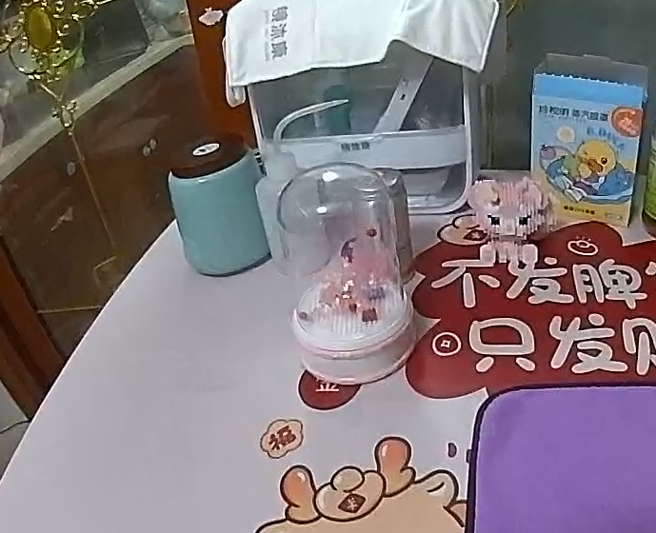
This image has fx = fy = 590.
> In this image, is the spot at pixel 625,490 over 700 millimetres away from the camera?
No
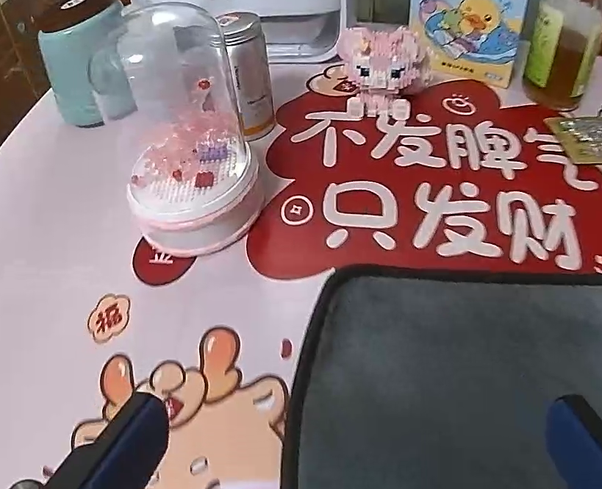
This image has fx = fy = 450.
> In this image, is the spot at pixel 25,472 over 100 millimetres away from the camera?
Yes
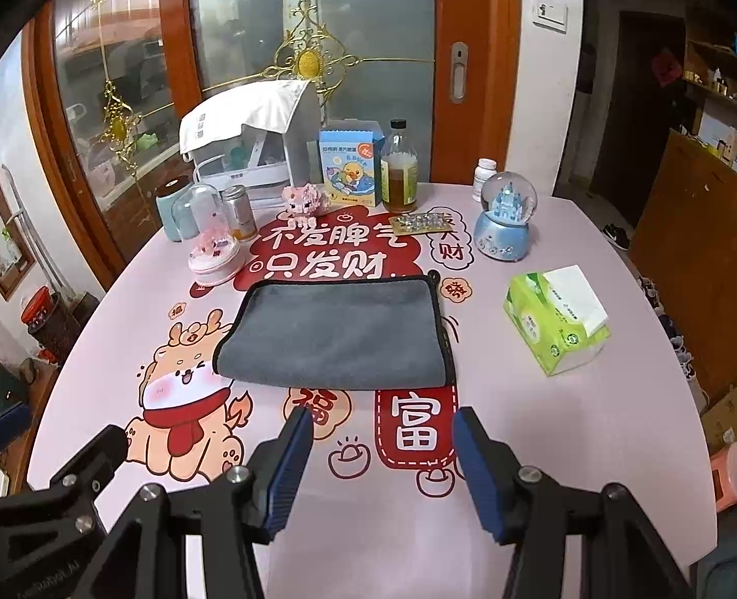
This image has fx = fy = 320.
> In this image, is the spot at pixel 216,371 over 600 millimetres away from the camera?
No
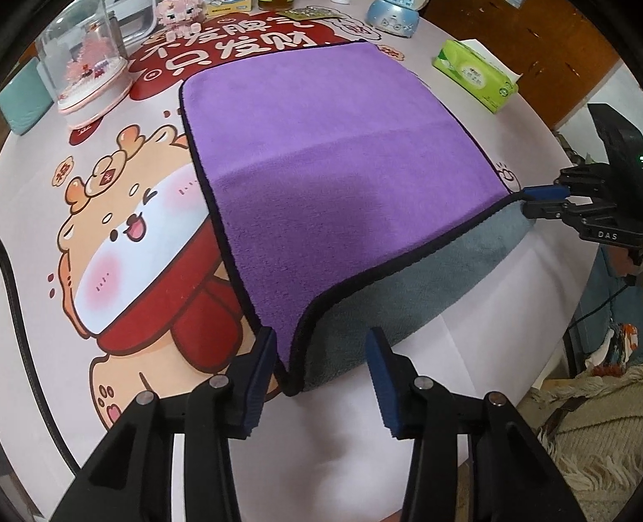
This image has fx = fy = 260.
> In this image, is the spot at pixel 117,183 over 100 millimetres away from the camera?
Yes
